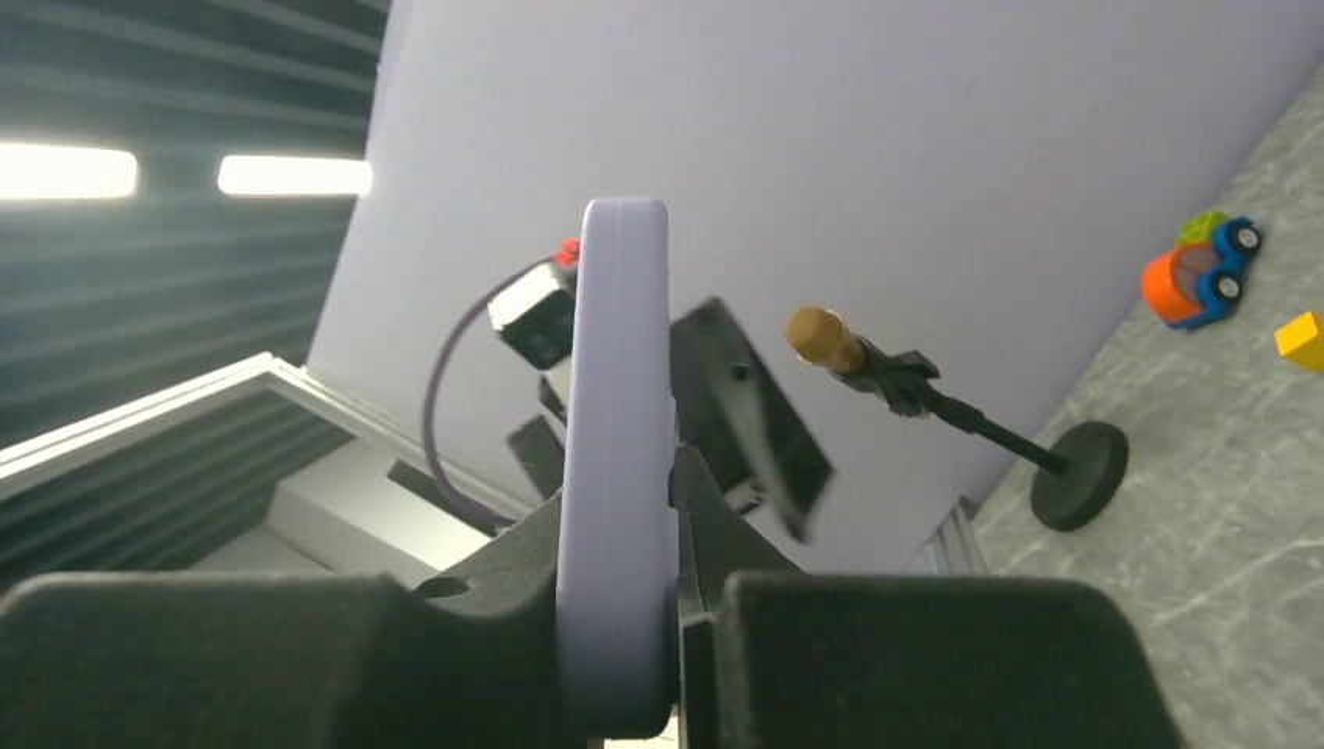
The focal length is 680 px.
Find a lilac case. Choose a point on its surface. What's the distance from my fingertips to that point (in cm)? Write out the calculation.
Where the fingertips would meet: at (648, 456), depth: about 14.9 cm
Lilac case: at (619, 562), depth: about 7.3 cm
Ahead = object depth - fingertip depth = 7.3 - 14.9 = -7.6 cm
Right of the fingertips: about 0.0 cm
Down from the fingertips: about 0.2 cm
Total distance = sqrt(ahead^2 + right^2 + down^2) = sqrt((-7.6)^2 + 0.0^2 + 0.2^2) = 7.6 cm
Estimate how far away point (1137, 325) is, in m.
0.66
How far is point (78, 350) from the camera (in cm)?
217.8
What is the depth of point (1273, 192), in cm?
56.7
